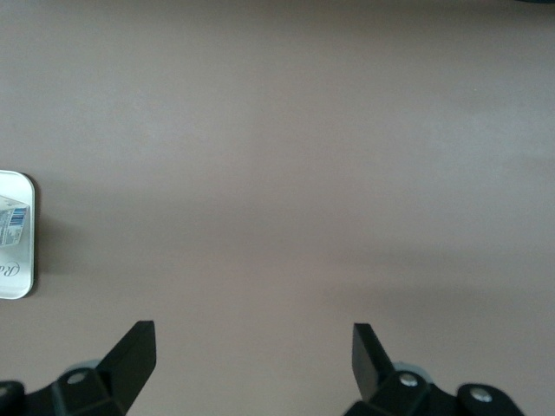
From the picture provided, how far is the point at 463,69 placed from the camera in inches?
21.10

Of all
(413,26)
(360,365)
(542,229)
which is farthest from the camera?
(542,229)

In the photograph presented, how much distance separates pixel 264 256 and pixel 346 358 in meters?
0.23

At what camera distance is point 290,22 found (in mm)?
531

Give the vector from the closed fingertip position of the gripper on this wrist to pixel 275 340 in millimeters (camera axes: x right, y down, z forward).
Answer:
(3, 171, 425)

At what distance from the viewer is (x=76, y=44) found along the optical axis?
1.762 ft

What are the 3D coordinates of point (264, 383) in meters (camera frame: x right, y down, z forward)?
(-0.026, 0.312, 0.598)

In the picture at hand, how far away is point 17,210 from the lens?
541 millimetres

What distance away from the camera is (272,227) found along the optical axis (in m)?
0.57

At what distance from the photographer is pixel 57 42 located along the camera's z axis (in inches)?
21.13

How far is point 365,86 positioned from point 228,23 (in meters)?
0.24

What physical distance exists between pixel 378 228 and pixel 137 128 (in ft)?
1.42

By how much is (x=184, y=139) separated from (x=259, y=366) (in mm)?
414

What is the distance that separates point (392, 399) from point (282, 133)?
0.49 m

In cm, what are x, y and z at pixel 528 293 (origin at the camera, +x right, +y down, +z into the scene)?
(43.1, 14.6, 57.6)

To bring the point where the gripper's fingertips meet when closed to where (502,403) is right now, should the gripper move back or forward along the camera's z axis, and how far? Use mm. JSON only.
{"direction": "back", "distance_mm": 71}

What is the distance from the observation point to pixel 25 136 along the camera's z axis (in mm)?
553

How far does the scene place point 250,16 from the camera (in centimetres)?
53.0

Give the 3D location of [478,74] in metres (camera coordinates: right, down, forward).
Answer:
(0.321, -0.217, 0.537)

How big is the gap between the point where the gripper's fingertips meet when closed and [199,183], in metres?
0.43

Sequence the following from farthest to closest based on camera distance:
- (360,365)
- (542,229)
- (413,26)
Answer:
(542,229), (413,26), (360,365)

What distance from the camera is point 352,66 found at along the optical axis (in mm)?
537

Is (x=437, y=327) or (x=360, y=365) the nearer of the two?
(x=360, y=365)

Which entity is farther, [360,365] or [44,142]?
[44,142]

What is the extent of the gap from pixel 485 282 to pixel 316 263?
0.966 feet

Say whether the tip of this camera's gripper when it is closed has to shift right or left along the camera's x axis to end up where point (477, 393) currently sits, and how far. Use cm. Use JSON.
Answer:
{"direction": "right", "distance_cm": 6.7}
